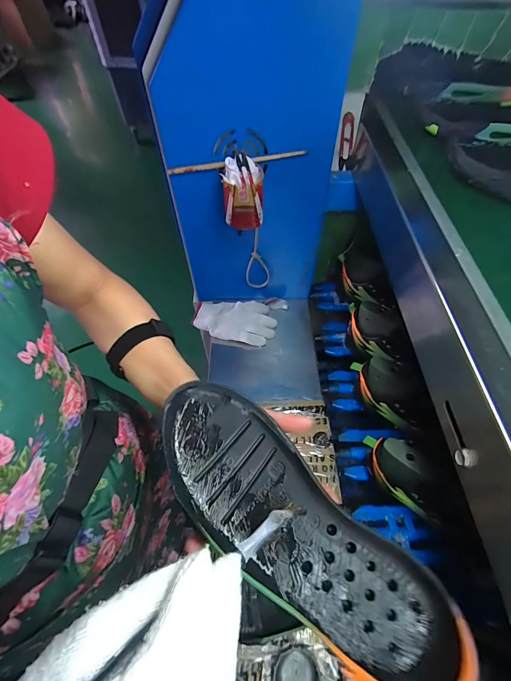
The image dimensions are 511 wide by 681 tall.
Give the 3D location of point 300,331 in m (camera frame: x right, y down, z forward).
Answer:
(0.109, -0.022, 0.792)

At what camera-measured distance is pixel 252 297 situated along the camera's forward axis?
819 mm

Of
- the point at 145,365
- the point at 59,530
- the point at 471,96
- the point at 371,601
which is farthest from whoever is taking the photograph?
the point at 471,96

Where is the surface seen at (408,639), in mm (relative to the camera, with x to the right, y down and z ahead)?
(105, 206, 219)

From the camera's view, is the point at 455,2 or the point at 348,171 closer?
the point at 455,2

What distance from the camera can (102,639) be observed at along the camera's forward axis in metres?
0.175

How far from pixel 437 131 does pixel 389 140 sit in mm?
67

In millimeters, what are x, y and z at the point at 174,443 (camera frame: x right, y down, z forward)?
(-68, 87, 281)

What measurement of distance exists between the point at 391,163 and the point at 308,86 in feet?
0.838

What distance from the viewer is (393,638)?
22.0 centimetres

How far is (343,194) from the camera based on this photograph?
0.602 meters

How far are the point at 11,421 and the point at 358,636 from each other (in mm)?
265

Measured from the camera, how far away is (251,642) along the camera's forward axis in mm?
436

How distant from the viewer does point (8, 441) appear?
0.630 feet

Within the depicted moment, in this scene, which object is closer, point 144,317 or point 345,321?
point 144,317

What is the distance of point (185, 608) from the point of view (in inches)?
7.15

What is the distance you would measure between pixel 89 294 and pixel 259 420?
0.249m

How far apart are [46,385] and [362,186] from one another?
567 millimetres

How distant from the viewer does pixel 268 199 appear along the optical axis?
68.5cm

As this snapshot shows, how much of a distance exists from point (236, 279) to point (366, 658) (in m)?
0.683

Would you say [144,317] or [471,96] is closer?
[144,317]

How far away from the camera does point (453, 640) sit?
21.1cm

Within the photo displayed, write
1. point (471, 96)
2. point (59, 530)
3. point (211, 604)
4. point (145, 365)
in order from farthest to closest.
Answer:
1. point (471, 96)
2. point (145, 365)
3. point (59, 530)
4. point (211, 604)
